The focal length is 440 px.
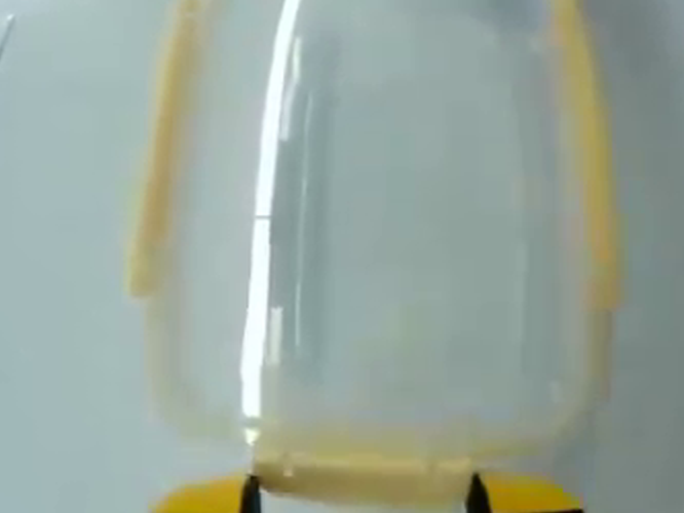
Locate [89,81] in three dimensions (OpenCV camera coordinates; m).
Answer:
(-0.173, -0.121, 0.242)

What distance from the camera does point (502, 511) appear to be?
0.258 feet

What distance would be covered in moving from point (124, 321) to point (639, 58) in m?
0.32

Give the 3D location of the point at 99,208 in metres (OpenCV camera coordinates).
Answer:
(-0.141, -0.029, 0.223)

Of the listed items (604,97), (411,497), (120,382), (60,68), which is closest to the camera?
(411,497)

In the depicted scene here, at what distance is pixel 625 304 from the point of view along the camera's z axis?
17.1cm

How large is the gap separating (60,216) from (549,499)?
281 millimetres

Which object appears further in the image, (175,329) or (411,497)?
(175,329)

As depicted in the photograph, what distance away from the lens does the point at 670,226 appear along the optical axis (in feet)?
0.56

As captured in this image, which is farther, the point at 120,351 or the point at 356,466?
the point at 120,351

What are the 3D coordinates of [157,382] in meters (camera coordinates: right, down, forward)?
(-0.095, 0.063, 0.201)

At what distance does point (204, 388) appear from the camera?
0.633ft

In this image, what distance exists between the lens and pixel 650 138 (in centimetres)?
17.9

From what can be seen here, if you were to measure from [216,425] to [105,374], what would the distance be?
7.5 centimetres

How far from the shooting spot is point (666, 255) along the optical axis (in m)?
0.17

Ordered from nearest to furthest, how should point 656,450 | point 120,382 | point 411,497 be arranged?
point 411,497
point 656,450
point 120,382

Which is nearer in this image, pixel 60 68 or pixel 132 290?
pixel 132 290

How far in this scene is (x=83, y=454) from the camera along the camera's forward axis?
206 mm

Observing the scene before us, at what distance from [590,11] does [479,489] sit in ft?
0.83

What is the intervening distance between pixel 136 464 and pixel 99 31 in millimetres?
290

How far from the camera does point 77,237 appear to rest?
224mm

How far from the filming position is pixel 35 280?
227 mm

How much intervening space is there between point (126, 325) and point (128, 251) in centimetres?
4.0
